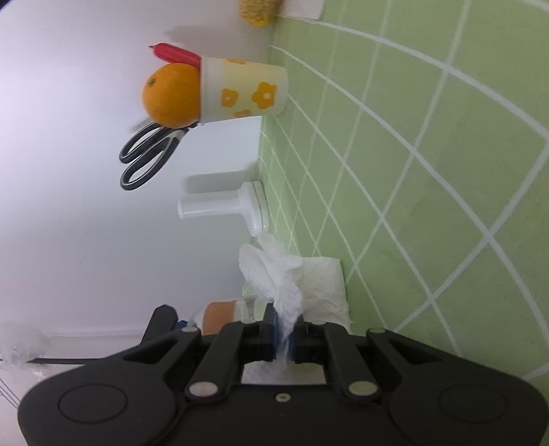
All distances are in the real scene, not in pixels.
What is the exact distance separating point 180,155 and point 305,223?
212 millimetres

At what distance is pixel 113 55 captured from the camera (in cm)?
21.8

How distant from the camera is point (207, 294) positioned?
23.58 inches

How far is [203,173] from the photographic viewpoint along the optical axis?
1.218 feet

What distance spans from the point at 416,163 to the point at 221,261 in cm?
46.7

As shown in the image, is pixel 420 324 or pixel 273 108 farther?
pixel 273 108

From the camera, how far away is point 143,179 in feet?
0.799

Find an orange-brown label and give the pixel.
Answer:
(221, 315)

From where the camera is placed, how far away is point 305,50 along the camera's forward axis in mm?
182

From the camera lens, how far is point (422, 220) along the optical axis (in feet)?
0.313

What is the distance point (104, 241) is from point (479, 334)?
19.70 inches

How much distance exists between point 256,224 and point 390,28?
11.06 inches

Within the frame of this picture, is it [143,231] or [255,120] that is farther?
[143,231]

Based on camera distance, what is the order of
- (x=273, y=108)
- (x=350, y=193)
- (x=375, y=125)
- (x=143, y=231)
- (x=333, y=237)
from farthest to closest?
(x=143, y=231), (x=273, y=108), (x=333, y=237), (x=350, y=193), (x=375, y=125)

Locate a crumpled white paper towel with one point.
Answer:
(276, 279)

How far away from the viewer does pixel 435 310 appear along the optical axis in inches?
3.48

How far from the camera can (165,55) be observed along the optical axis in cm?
21.3

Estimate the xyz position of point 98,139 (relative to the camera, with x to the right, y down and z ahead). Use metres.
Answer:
(-0.227, -0.112, 0.283)

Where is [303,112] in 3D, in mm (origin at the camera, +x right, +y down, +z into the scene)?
(23, -90, 204)
